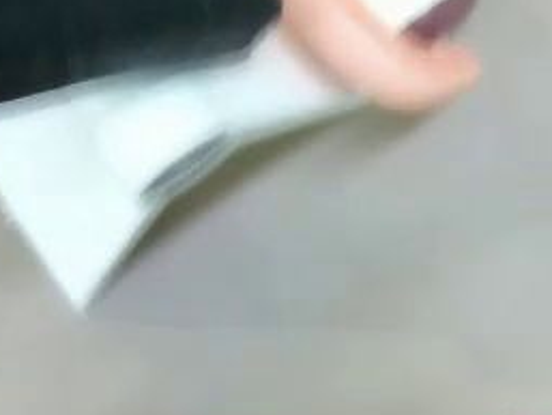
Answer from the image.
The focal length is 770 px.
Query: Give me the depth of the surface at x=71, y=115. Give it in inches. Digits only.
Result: 7.5
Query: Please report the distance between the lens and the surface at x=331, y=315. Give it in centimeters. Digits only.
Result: 23.4
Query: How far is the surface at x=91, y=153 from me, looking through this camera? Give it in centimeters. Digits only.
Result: 18.8
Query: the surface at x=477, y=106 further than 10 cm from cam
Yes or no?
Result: Yes.
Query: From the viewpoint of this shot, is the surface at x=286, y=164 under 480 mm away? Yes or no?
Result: Yes.
